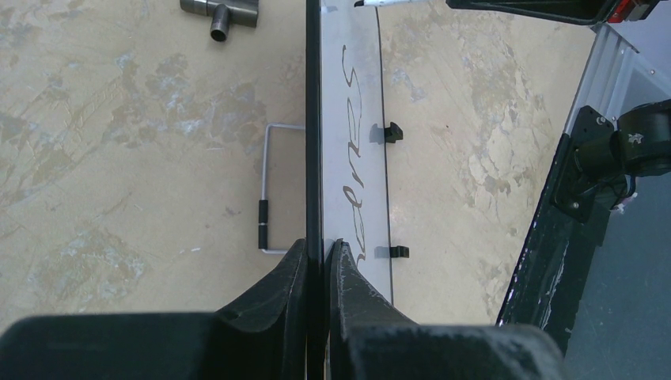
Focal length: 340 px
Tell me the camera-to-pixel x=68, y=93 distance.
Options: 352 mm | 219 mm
352 mm

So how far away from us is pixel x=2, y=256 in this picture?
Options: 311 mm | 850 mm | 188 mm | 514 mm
311 mm

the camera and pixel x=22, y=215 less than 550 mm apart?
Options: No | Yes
Yes

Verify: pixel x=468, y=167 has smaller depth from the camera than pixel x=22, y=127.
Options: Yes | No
No

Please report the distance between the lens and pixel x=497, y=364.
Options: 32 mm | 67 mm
32 mm

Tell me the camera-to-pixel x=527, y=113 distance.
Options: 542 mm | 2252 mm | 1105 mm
542 mm

